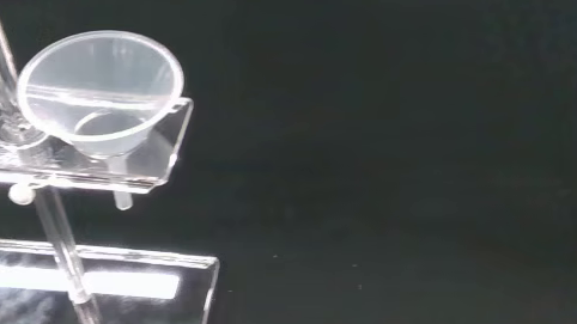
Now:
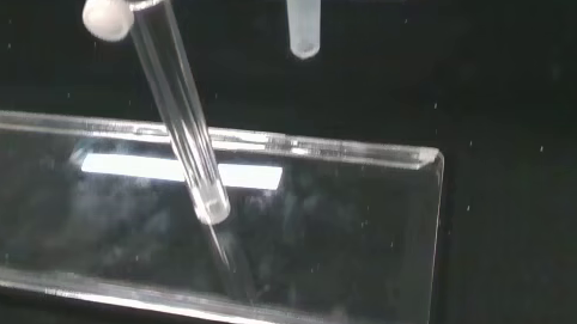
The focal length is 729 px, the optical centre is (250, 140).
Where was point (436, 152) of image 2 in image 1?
[215, 259]
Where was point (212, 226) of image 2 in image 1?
[79, 305]
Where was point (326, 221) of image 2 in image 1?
[148, 300]
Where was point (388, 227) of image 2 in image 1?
[183, 303]
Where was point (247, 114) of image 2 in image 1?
[107, 235]
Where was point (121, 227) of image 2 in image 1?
[22, 307]
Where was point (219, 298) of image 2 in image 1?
out of view
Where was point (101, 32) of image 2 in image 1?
[16, 201]
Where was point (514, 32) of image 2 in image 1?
[272, 186]
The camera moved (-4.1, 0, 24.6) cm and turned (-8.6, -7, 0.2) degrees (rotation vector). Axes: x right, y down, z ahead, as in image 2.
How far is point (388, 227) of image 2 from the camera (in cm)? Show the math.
Same point in image 1: (183, 303)
Lens distortion: small
Without the rotation = (183, 303) rotated by (8.6, 7, -0.2) degrees = (273, 191)
Disparity in x = 273 − 388 = -115 px
Pixels from centre = 273 − 250 = 23 px
Depth = (focal length × move right − pixels from centre × move ahead) / disparity = (729 × (-4.1) − 23 × 24.6) / (-115) = (-2988.9 − 565.8) / (-115) = -3554.7 / (-115) = 30.9 cm
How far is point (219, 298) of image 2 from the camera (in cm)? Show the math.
Same point in image 1: out of view, so can't triangulate
Depth by eye ≈ 30.9 cm
